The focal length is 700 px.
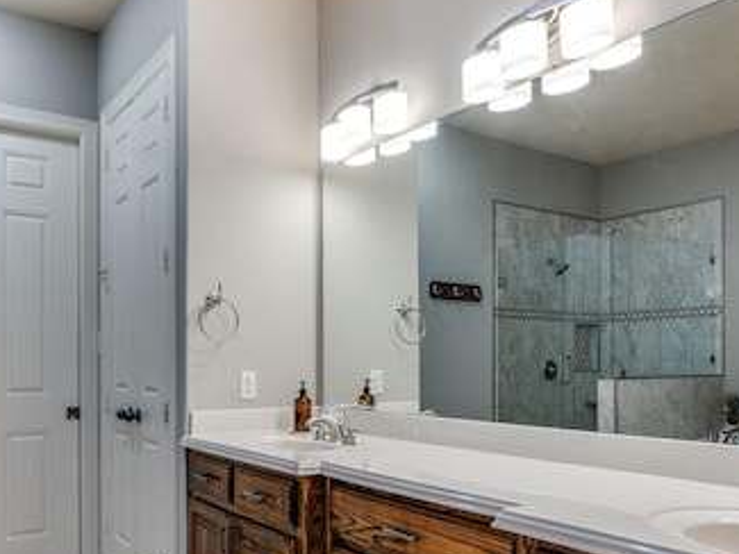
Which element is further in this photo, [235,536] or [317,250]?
[317,250]

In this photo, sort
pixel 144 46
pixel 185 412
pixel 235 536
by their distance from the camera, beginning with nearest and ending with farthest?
pixel 235 536, pixel 185 412, pixel 144 46

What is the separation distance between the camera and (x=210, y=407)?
8.63 ft

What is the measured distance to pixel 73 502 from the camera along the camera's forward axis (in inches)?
136

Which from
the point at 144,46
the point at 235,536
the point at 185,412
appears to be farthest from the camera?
the point at 144,46

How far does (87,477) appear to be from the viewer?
11.4 ft

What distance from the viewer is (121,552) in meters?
3.15

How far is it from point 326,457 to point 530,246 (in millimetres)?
858

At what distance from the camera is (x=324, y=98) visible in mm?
3023

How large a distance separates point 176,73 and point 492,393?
1719 millimetres

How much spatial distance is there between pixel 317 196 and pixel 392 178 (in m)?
0.46

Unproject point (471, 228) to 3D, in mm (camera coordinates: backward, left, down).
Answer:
(-2293, -329, -151)

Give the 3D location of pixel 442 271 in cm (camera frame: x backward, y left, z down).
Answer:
(-238, -24, -1)

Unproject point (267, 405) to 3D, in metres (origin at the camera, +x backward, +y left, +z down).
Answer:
(-2.78, 0.41, 0.52)

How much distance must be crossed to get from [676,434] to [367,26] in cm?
190

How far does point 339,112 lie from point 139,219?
1.00m

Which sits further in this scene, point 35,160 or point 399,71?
point 35,160

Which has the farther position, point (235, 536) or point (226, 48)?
point (226, 48)

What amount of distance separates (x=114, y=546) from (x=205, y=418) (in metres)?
1.14

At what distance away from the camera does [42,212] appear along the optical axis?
3520 millimetres

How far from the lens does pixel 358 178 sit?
2.82 m

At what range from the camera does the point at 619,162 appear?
6.21ft

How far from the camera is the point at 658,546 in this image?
1040mm
